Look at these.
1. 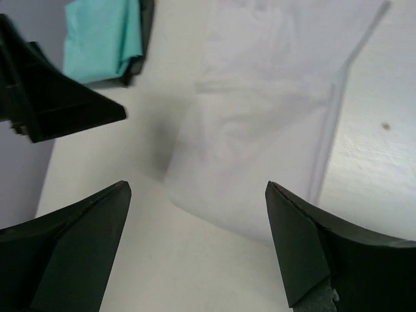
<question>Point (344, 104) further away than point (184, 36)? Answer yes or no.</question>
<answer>no</answer>
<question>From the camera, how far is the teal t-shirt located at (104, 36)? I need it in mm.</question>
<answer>496mm</answer>
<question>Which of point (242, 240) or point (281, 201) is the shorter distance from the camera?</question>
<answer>point (281, 201)</answer>
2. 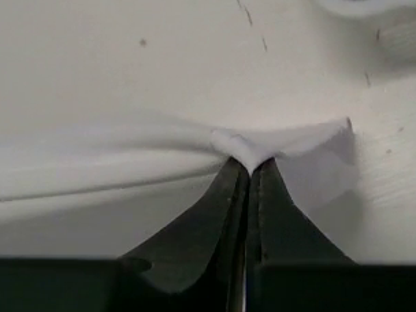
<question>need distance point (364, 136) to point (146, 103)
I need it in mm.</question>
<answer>211mm</answer>
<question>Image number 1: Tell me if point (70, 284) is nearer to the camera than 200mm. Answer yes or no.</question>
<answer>yes</answer>
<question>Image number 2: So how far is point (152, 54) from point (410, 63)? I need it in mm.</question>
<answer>251mm</answer>
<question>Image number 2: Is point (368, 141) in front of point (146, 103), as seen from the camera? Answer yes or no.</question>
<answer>yes</answer>
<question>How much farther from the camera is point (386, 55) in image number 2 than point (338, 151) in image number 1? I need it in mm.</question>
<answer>191mm</answer>
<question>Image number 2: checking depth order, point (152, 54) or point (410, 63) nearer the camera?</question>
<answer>point (410, 63)</answer>
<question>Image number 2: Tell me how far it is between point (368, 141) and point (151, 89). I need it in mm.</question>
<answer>216mm</answer>
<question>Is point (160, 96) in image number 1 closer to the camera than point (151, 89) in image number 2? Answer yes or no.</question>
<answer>yes</answer>
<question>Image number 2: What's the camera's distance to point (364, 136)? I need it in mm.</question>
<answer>456mm</answer>
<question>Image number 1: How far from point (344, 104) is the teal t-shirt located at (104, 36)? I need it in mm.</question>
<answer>455mm</answer>
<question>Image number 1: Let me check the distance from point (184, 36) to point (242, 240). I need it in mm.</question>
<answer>347mm</answer>
